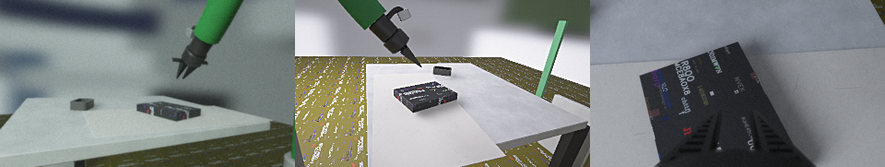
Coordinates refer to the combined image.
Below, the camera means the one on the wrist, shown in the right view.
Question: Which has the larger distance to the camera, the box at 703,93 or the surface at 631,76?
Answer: the surface at 631,76

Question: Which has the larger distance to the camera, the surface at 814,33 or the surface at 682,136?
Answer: the surface at 814,33

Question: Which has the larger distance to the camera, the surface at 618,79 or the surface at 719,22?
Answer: the surface at 719,22

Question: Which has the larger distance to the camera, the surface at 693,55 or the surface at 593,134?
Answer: the surface at 693,55

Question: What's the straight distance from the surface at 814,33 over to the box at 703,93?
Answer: approximately 19.1 cm

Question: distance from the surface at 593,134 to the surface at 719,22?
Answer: approximately 22.6 cm

